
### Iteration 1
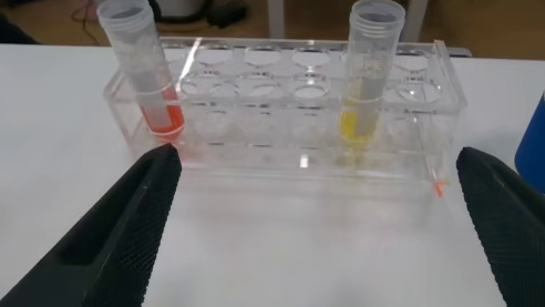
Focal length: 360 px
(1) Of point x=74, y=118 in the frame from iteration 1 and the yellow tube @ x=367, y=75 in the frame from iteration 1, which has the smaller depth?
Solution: The yellow tube @ x=367, y=75 in the frame from iteration 1, it seems.

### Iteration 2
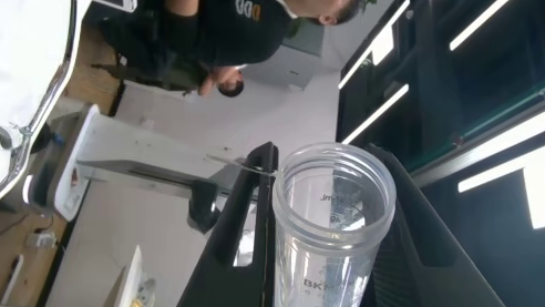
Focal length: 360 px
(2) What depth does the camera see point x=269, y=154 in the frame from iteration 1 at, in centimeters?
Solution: 29.9 centimeters from the camera.

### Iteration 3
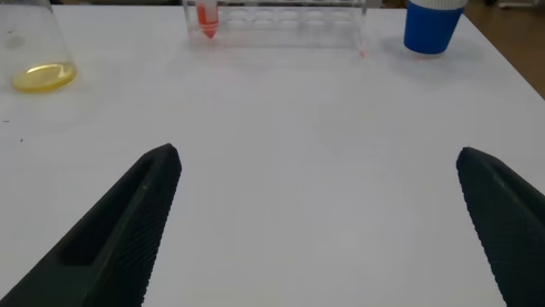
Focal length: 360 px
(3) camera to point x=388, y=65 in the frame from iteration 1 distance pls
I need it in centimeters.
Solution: Estimated at 21.8 centimeters.

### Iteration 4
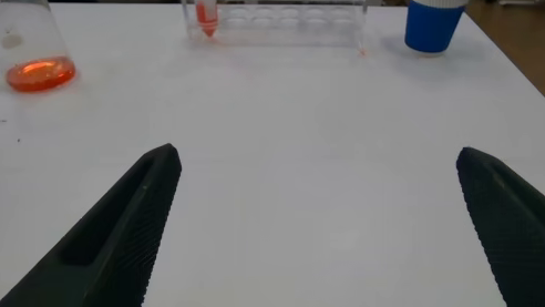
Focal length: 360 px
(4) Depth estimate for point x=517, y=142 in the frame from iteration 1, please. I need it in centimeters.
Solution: 29.3 centimeters.
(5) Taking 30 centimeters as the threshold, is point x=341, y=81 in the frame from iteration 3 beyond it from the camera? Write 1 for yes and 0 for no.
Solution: 1
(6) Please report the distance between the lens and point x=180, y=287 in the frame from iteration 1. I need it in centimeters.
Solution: Approximately 22.7 centimeters.
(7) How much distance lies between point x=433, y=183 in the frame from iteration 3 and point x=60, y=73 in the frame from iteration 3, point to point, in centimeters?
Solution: Roughly 42.8 centimeters.
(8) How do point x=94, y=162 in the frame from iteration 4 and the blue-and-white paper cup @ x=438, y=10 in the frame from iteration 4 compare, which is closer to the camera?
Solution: Point x=94, y=162 in the frame from iteration 4 is closer.
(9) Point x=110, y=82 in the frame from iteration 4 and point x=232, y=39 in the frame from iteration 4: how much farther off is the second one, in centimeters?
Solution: Around 7.0 centimeters, I think.
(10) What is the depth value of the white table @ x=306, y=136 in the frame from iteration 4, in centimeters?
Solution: It's about 36.2 centimeters away.
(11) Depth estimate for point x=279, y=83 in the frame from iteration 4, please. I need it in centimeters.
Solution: Somewhere near 44.0 centimeters.
